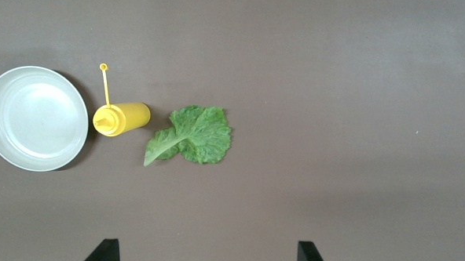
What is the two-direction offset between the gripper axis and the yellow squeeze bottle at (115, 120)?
It's 0.153 meters to the left and 0.053 meters up.
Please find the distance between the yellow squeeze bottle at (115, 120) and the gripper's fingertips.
Estimated at 0.324 meters.
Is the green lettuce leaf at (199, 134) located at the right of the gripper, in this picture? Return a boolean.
false
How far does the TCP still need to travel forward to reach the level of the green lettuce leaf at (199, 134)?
Looks like 0.409 meters.
